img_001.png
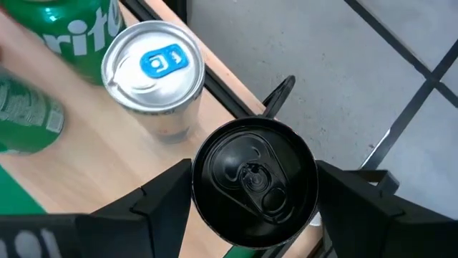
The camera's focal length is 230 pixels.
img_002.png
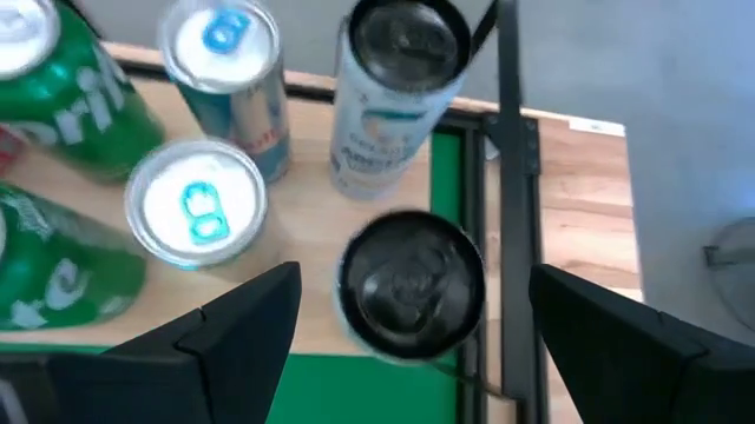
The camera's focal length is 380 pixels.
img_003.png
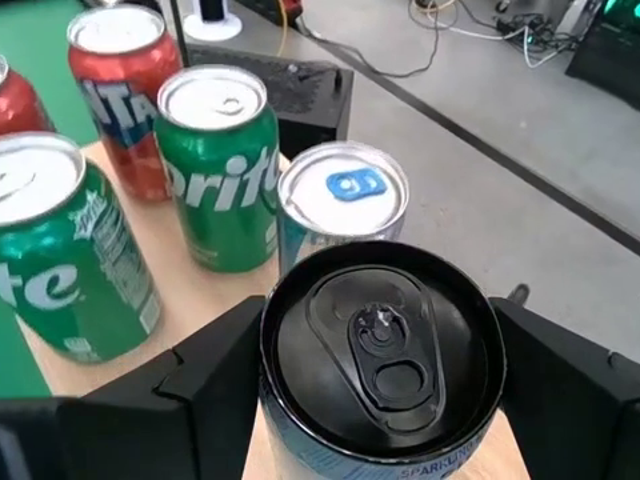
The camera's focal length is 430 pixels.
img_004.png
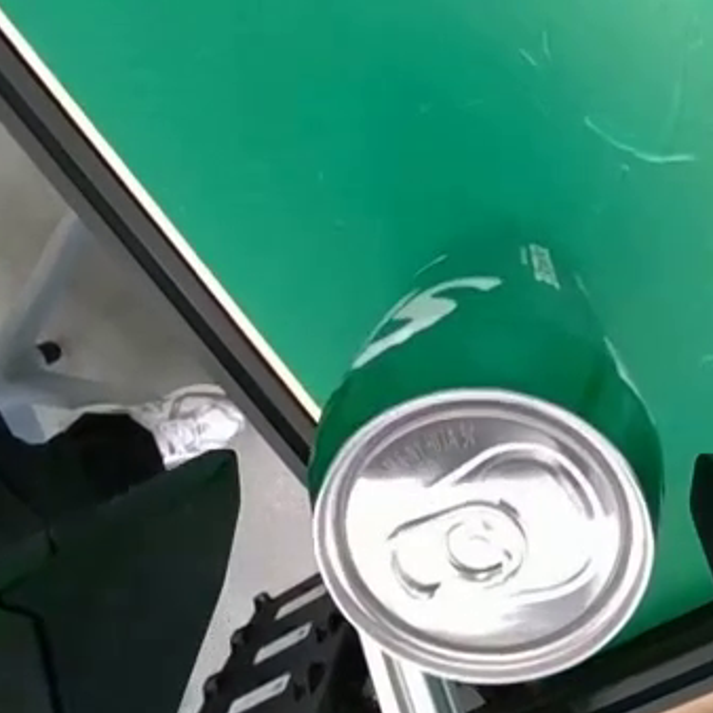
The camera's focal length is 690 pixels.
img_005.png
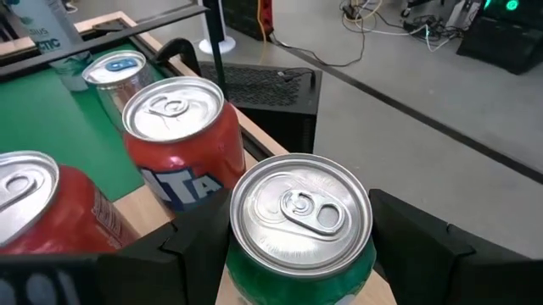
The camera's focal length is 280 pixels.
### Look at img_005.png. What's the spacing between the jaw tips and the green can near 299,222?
~1.8 cm

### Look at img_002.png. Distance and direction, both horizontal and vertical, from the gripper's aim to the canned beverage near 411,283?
left: 0.0 cm / down: 1.4 cm

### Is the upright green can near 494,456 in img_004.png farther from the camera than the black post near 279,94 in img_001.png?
no

